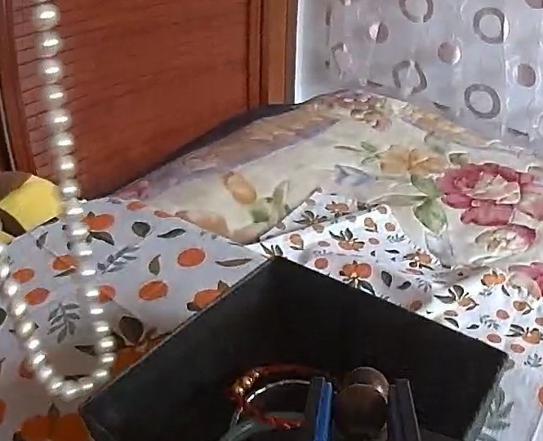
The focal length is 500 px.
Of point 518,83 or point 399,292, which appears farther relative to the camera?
point 518,83

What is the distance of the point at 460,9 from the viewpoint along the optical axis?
1791mm

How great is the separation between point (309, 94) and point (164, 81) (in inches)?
54.62

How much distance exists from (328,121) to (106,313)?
3.397 ft

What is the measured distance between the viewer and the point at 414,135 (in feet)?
4.097

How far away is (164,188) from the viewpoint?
900mm

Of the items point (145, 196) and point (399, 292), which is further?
point (145, 196)

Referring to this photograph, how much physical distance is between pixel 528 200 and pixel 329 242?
478 mm

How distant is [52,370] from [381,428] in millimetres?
227

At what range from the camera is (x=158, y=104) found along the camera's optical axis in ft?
3.657

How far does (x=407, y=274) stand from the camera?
2.426ft

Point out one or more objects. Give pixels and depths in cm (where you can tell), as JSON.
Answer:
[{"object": "black box", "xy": [444, 367], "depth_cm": 20.3}, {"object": "pearl necklace", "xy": [57, 96]}]

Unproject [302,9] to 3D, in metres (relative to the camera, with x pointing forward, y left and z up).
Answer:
(2.222, -0.114, 0.994)

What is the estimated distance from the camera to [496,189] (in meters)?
1.017

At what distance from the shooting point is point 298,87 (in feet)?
7.921

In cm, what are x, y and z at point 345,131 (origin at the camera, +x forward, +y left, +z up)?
(122.8, -18.0, 22.3)

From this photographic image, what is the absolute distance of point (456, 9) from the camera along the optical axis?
180.4 cm

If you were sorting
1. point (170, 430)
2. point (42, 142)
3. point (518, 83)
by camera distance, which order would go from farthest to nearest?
1. point (518, 83)
2. point (42, 142)
3. point (170, 430)
